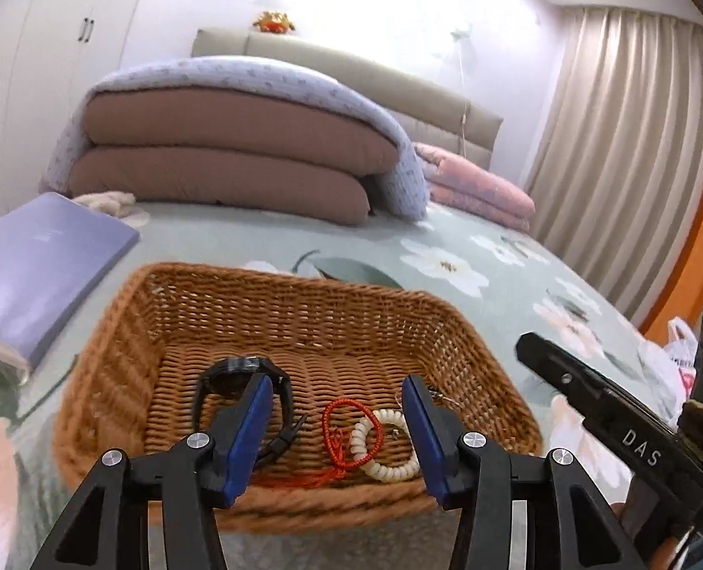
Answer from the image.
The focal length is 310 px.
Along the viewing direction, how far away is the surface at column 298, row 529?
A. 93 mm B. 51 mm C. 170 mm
A. 93 mm

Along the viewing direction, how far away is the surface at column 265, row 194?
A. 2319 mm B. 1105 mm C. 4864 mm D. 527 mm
D. 527 mm

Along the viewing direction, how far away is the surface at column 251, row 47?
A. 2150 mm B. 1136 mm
B. 1136 mm

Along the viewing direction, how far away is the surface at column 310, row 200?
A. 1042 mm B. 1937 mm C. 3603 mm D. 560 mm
D. 560 mm

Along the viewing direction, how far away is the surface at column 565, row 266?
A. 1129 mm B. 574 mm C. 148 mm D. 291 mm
A. 1129 mm

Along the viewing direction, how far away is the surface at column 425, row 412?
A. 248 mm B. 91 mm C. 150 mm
B. 91 mm

